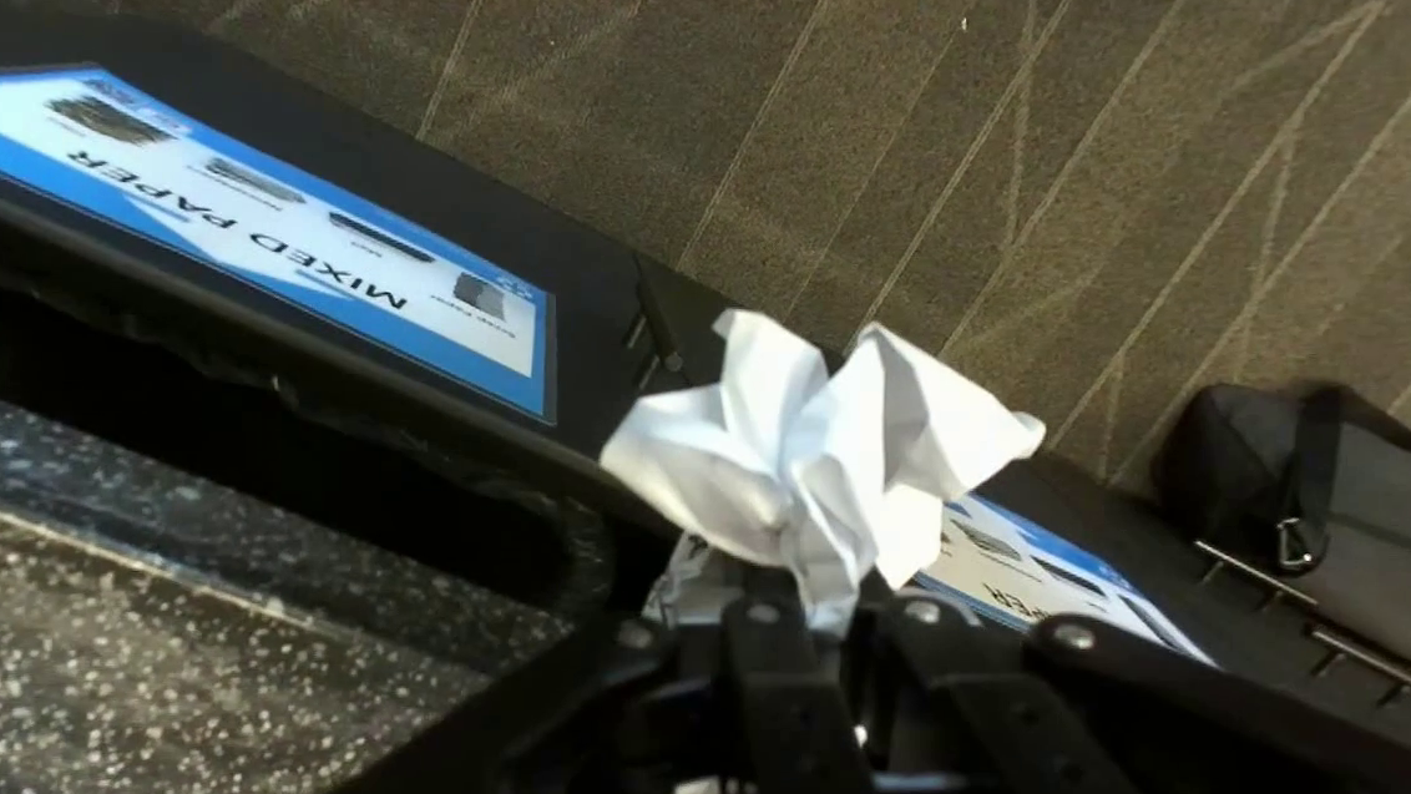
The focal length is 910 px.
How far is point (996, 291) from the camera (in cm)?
107.6
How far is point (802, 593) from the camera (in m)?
0.144
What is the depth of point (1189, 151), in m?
1.037
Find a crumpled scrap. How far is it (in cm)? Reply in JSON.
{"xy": [808, 454], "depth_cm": 13.9}
